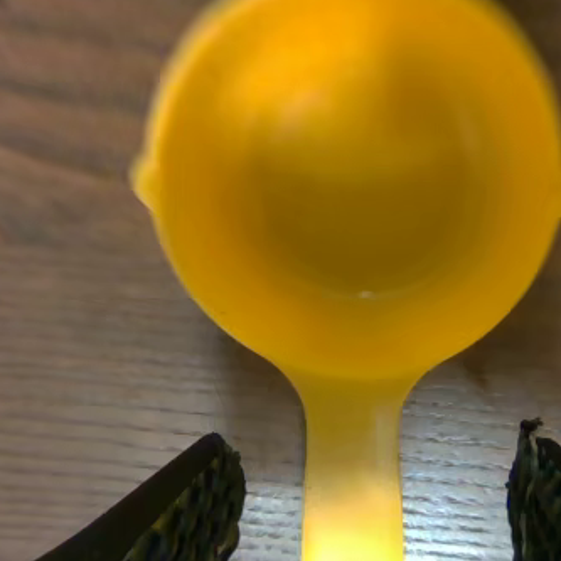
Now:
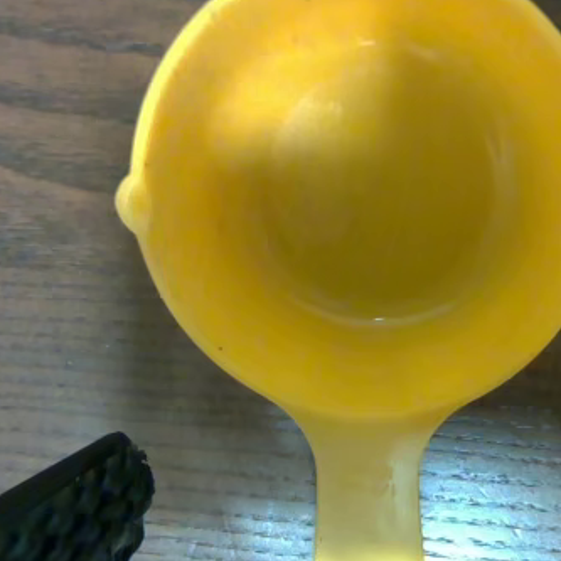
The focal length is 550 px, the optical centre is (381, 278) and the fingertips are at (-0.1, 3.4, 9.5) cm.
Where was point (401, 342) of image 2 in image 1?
[385, 312]
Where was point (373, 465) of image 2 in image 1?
[357, 418]
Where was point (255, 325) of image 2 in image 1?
[252, 296]
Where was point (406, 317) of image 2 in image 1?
[389, 291]
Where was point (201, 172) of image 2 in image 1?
[207, 158]
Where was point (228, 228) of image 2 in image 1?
[228, 209]
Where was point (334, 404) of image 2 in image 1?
[324, 365]
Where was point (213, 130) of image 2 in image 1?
[218, 121]
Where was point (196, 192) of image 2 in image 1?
[202, 176]
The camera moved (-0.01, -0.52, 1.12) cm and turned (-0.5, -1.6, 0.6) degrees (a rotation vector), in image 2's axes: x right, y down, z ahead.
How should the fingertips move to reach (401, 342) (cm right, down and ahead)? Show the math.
Same point in image 1: (385, 312)
Lens distortion: small
Corrected for the turn = (385, 312) rotated by (0.5, 1.6, -0.6) degrees = (401, 307)
Disparity in y = 307 − 342 = -35 px
Pixels from centre = 307 − 278 = 29 px
Depth = (focal length × move down − pixels from centre × move ahead) ÷ disparity = (550 × (-0.52) − 29 × 1.12) ÷ (-35) = (-286 − 32.48) ÷ (-35) = -318.48 ÷ (-35) = 9.1 cm
Right of the camera = (x − centre x) × depth ÷ focal length = (401 − 381) × 9.1 ÷ 550 = 0.3 cm
Down from the camera = (y − centre y) × depth ÷ focal length = (342 − 278) × 9.1 ÷ 550 = 1.1 cm
Offset = (right, down, depth) − fingertips = (0.3, 1.1, 9.1) − (-0.1, 3.4, 9.5) = (0.4, -2.3, -0.4) cm
Between the fingers? no
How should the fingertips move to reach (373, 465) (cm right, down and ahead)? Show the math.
Same point in image 1: (357, 418)
Lens distortion: small
Corrected for the turn = (357, 418) rotated by (0.5, 1.6, -0.6) degrees = (374, 413)
Disparity in y = 413 − 465 = -52 px
Pixels from centre = 413 − 278 = 135 px
Depth = (focal length × move down − pixels from centre × move ahead) ÷ disparity = (550 × (-0.52) − 135 × 1.12) ÷ (-52) = (-286 − 151.2) ÷ (-52) = -437.2 ÷ (-52) = 8.4 cm
Right of the camera = (x − centre x) × depth ÷ focal length = (373 − 381) × 8.4 ÷ 550 = -0.1 cm
Down from the camera = (y − centre y) × depth ÷ focal length = (465 − 278) × 8.4 ÷ 550 = 2.9 cm
Offset = (right, down, depth) − fingertips = (-0.1, 2.9, 8.4) − (-0.1, 3.4, 9.5) = (0.0, -0.5, -1.1) cm
Between the fingers? yes
